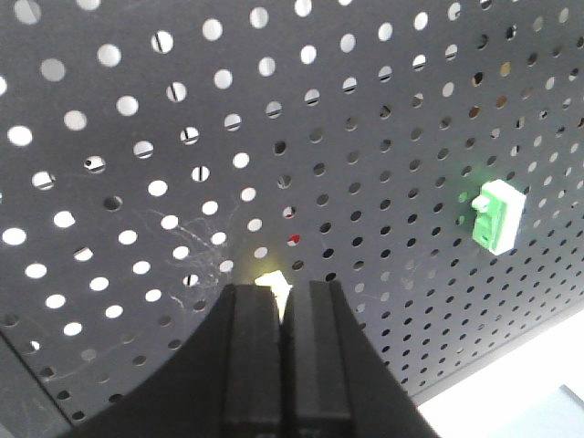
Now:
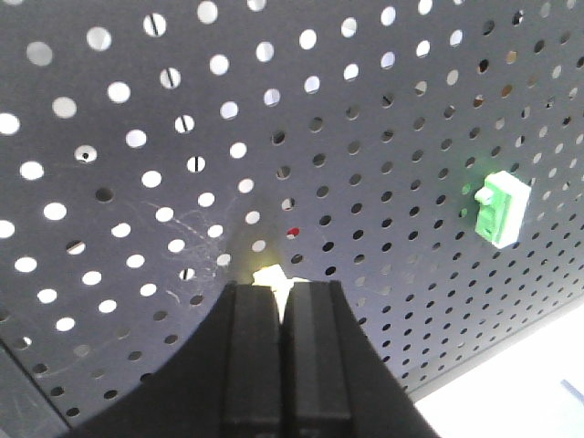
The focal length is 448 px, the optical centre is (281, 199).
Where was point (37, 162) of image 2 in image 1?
[49, 172]
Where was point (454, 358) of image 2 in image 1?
[454, 363]
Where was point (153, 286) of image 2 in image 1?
[158, 292]
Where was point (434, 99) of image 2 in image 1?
[431, 111]
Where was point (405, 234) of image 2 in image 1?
[404, 241]
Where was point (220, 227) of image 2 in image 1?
[223, 234]
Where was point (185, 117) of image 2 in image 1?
[190, 129]
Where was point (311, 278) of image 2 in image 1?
hidden
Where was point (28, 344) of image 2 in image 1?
[36, 348]
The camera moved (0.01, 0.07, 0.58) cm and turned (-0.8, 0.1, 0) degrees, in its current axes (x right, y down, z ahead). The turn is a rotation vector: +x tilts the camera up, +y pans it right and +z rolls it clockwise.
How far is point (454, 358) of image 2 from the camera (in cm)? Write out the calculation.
In image 1: (454, 363)
Lens distortion: small
With the camera's turn undone = (454, 363) rotated by (0.8, -0.1, 0) degrees = (452, 356)
Parallax in x = 452 − 454 = -2 px, too small to triangulate
Depth by eye ≈ 32.1 cm
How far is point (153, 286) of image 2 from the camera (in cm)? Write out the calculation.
In image 1: (158, 292)
Lens distortion: small
With the camera's turn undone = (158, 292) rotated by (0.8, -0.1, 0) degrees = (158, 286)
Parallax in x = 158 − 153 = 5 px, too small to triangulate
Depth by eye ≈ 18.1 cm
